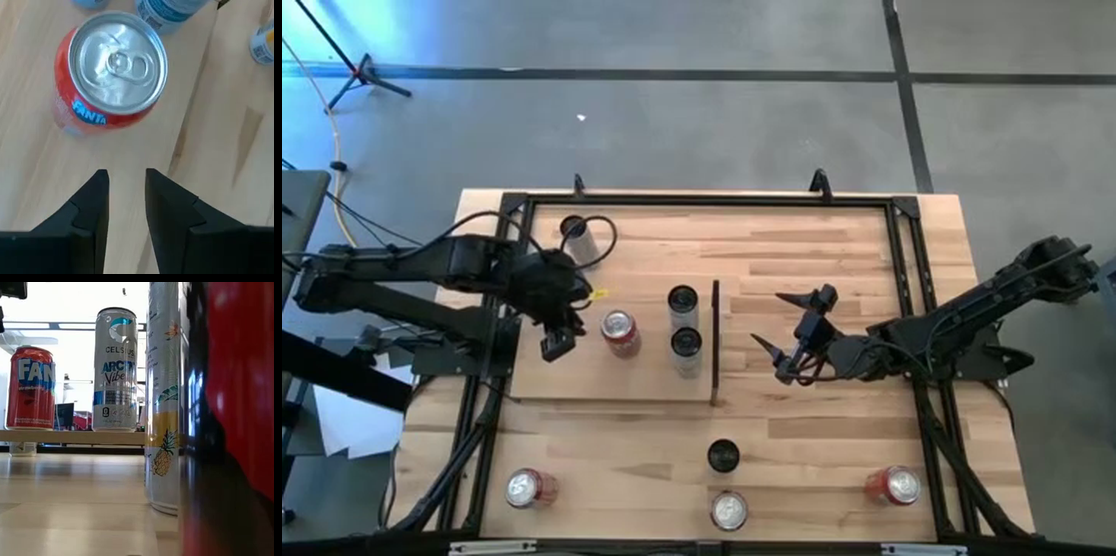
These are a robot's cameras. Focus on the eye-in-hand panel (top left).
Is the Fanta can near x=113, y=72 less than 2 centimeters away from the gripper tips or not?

no

